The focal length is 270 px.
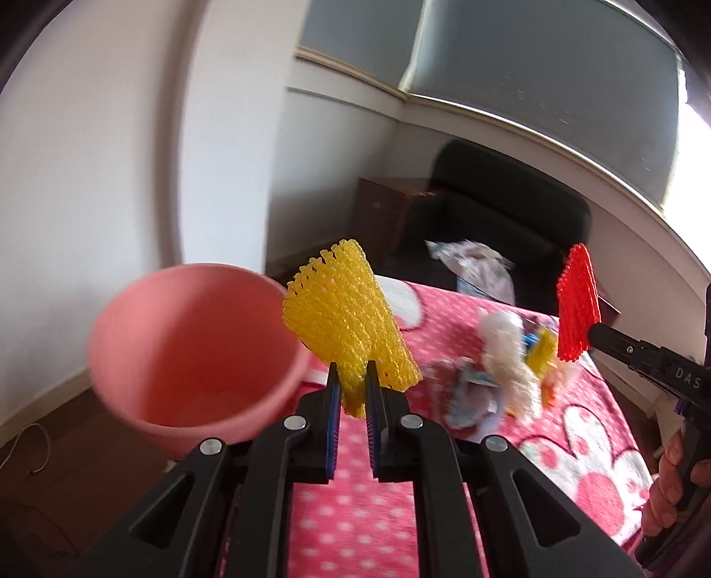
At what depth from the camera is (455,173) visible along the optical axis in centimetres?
112.3

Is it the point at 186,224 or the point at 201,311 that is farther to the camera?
the point at 186,224

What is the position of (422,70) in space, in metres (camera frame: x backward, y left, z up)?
(-1.127, -0.397, 1.328)

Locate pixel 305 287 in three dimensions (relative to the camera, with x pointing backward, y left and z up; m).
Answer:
(-0.134, 0.024, 0.007)

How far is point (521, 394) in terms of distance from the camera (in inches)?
8.65

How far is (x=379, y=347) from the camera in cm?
12.6

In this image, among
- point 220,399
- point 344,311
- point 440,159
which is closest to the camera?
point 344,311

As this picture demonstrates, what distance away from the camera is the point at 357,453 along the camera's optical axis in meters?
0.200

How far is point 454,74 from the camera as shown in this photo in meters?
1.044

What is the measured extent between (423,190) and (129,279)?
101.4 cm

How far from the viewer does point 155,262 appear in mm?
639

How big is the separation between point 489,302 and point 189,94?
73.3 cm

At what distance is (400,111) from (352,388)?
164.6 centimetres

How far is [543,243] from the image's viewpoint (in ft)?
3.189

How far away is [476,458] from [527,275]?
3.898ft

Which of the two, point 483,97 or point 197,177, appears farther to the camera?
point 483,97

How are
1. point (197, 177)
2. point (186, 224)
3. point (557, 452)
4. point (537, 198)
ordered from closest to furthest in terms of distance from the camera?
point (557, 452) < point (197, 177) < point (186, 224) < point (537, 198)

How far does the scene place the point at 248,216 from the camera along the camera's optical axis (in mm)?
715

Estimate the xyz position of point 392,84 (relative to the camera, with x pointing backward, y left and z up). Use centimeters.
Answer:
(-114.1, -21.1, 118.1)

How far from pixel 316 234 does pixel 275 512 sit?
141.4 centimetres

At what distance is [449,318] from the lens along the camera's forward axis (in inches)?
15.09

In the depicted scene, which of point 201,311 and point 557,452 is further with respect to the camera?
point 201,311

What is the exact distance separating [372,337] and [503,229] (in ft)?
3.858
